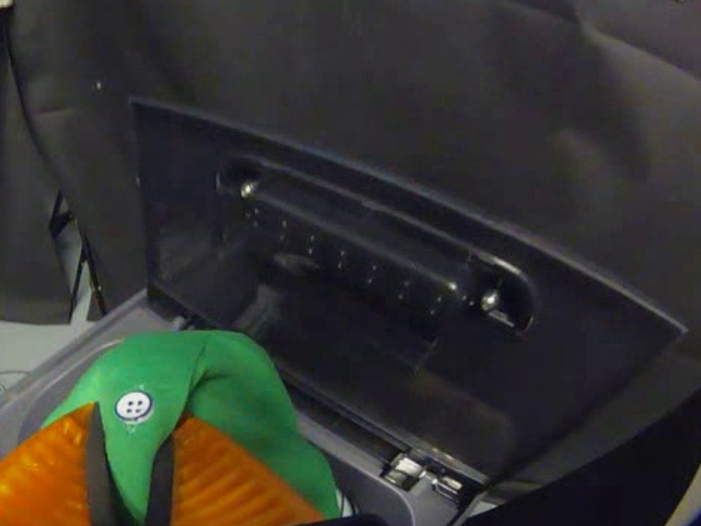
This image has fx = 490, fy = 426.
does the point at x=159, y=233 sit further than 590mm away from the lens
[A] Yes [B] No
[B]
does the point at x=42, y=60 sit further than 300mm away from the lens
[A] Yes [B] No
[A]
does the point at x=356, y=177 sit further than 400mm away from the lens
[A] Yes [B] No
[B]
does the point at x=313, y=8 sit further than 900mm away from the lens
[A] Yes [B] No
[B]
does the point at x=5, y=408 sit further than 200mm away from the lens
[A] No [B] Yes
[B]
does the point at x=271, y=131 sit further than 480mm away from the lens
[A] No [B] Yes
[A]
